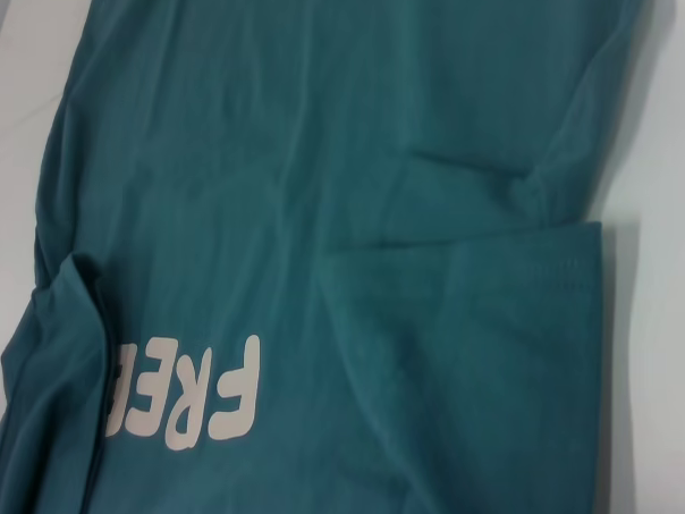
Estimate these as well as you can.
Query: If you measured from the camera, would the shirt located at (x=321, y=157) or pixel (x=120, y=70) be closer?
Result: Pretty sure it's the shirt located at (x=321, y=157).
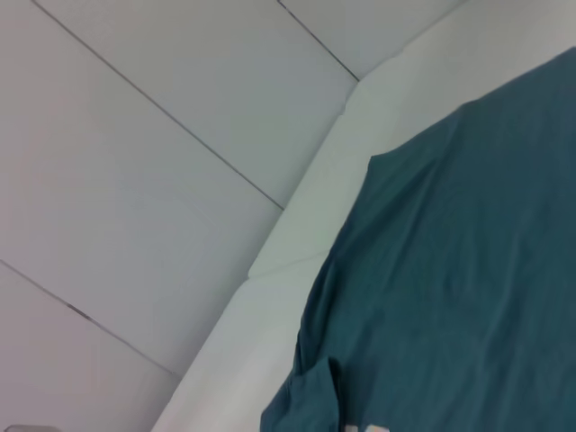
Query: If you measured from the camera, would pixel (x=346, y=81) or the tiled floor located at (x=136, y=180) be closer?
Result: Pretty sure it's the tiled floor located at (x=136, y=180).
